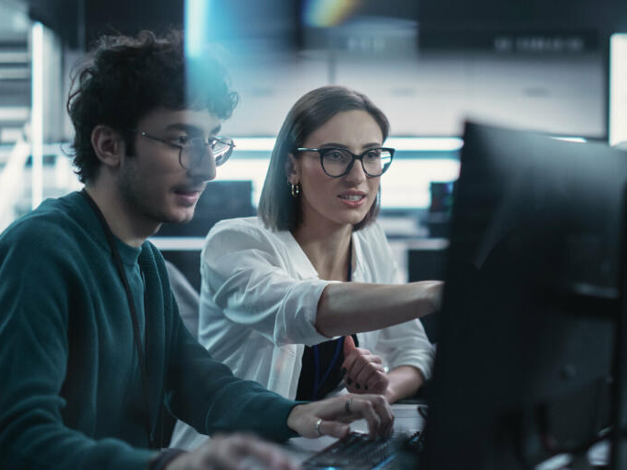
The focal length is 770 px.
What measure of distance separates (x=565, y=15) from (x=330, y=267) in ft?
11.2

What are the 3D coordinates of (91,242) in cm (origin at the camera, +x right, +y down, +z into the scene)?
(-30, 1, 107)

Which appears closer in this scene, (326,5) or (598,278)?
(598,278)

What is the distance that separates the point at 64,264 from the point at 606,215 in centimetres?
66

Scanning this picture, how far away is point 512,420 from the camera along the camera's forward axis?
65 cm

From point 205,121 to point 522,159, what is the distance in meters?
0.61

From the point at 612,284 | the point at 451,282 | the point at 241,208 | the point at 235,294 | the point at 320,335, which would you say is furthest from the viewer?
the point at 241,208

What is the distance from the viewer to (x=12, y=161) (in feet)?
14.8

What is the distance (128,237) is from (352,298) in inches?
14.1

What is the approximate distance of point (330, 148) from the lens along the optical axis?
1689mm

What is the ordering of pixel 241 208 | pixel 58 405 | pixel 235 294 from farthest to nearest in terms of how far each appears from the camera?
pixel 241 208
pixel 235 294
pixel 58 405

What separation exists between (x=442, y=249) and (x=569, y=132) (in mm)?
4329

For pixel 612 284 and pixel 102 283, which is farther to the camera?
pixel 102 283

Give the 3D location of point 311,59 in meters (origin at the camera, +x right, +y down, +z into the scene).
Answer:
(-0.01, -1.08, 4.75)

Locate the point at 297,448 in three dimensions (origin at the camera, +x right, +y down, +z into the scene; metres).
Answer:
(-0.02, 0.31, 1.11)

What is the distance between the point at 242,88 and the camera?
4.81 m

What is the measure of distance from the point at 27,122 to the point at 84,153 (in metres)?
3.75

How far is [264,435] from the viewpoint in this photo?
1189 millimetres

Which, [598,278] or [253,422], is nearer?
[598,278]

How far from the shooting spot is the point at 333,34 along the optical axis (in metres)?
4.69

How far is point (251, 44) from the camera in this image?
15.6 feet

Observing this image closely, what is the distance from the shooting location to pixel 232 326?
5.45ft

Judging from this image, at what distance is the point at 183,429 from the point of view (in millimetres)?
1583
